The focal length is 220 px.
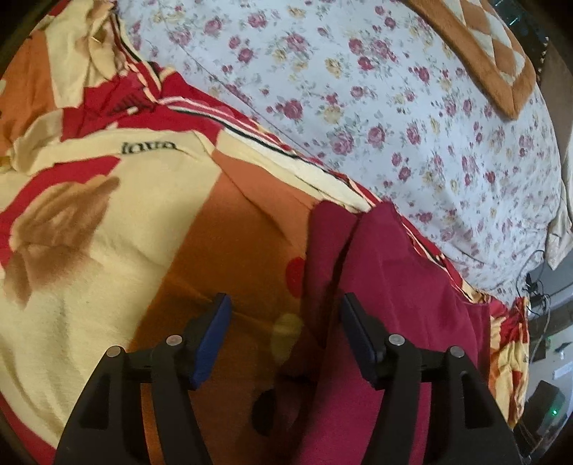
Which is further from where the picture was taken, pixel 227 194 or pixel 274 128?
pixel 274 128

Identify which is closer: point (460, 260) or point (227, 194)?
point (227, 194)

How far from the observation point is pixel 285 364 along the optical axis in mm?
119

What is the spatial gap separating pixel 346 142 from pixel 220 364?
0.269m

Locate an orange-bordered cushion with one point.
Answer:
(494,54)

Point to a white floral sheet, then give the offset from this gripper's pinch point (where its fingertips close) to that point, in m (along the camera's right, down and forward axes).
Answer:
(394,107), offset (0.144, -0.211, 0.100)

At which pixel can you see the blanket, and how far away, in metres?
(107, 250), 0.094 metres

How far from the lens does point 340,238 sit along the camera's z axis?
0.586 feet

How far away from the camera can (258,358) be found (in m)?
0.115

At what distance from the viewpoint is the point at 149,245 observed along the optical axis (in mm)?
114

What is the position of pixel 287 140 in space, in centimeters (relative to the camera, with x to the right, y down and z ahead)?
(0.0, -12.5, 25.8)

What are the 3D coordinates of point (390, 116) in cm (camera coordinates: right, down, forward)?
(13.7, -16.3, 23.5)

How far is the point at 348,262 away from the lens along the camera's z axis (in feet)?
0.505

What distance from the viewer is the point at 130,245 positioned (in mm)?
106

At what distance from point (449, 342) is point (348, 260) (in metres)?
0.164

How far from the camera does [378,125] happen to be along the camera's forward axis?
0.790ft

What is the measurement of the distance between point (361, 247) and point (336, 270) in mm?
28

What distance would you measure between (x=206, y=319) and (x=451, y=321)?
0.777 feet

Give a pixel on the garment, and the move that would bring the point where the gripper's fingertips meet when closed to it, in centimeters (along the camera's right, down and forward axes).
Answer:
(401, 286), offset (9.9, 0.6, 3.8)

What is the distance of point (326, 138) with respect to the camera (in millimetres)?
252

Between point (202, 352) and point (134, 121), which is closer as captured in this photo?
point (202, 352)
